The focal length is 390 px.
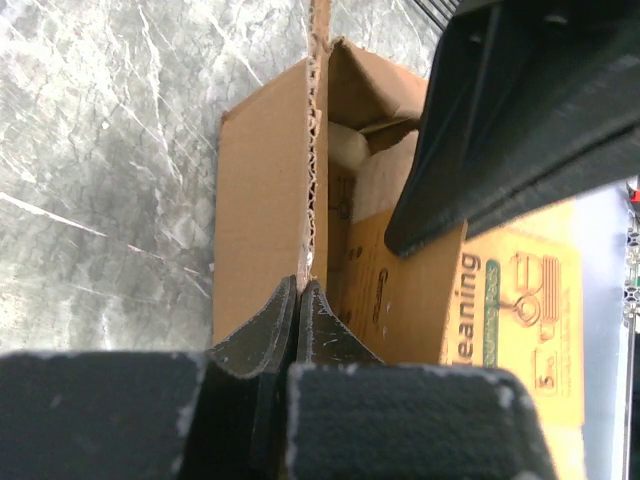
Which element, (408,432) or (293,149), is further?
(293,149)

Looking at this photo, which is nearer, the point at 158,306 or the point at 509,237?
the point at 509,237

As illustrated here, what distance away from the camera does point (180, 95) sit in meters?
0.293

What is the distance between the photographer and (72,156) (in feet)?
0.819

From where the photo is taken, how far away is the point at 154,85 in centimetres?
28.3

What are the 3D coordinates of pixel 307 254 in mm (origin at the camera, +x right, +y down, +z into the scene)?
(-4, 4, 136)

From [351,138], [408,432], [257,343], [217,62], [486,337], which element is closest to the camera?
[408,432]

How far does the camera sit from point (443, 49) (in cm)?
12.7

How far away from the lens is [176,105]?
0.953 feet

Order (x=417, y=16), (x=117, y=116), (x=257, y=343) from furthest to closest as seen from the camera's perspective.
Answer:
(x=417, y=16) > (x=117, y=116) > (x=257, y=343)

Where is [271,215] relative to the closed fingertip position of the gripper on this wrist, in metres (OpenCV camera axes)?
(-0.019, -0.032, 0.054)

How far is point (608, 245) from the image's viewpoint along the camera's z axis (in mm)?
744

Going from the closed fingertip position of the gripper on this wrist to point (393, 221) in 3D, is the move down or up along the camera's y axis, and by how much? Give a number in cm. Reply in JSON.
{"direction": "up", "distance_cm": 2.5}

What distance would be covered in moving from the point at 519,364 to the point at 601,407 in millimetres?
698

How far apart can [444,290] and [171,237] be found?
8.47 inches

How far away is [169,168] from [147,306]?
0.100m

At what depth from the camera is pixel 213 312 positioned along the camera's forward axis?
279 mm

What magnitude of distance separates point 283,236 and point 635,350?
905mm

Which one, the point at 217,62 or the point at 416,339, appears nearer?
the point at 416,339

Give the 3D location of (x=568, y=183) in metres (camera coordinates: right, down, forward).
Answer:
(0.067, -0.016, 0.104)

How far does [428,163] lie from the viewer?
0.132 m

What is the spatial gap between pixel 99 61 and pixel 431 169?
24.9 centimetres

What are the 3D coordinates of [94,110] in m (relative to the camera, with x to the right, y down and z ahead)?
(-0.150, -0.088, 0.259)

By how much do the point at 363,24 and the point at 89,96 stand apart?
0.931 feet

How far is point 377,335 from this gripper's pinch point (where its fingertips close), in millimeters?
36

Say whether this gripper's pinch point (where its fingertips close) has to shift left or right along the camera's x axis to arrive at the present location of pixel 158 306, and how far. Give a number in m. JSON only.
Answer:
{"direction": "left", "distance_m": 0.106}

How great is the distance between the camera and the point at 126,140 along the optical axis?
0.883 ft
